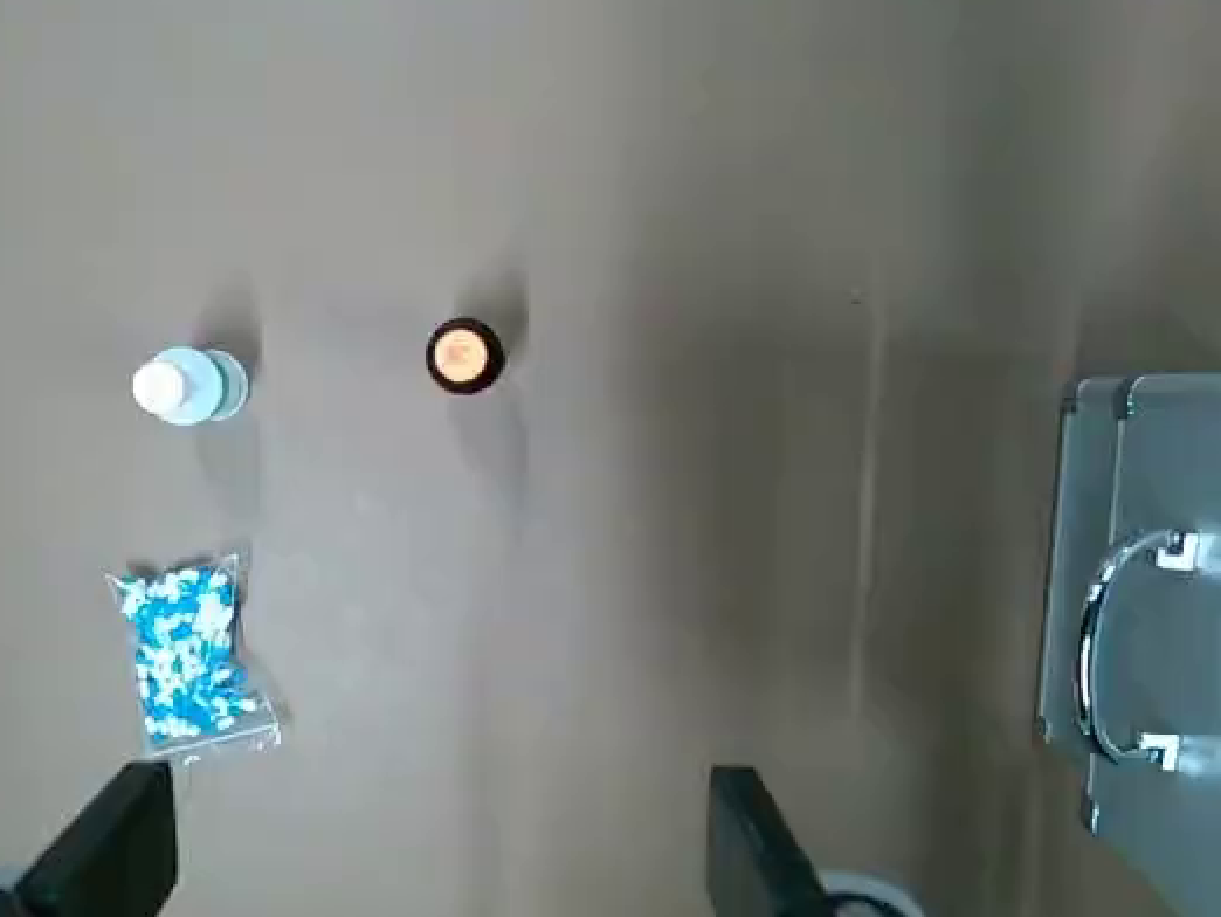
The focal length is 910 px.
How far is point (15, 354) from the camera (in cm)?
60.8
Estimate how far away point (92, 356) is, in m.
0.607
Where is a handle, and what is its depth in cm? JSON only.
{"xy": [1175, 548], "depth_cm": 41.9}
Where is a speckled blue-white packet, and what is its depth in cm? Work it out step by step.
Pixel: (202, 700)
Opposite edges: (174, 568), (214, 741)
Apparent span = √((214 − 174)² + (741 − 568)²) = 178 px
Physical span ≈ 12.5 cm
Distance from the camera = focal length × physical span / apparent span = 910 × 12.5 / 178 = 63.9 cm
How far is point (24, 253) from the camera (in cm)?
60.0
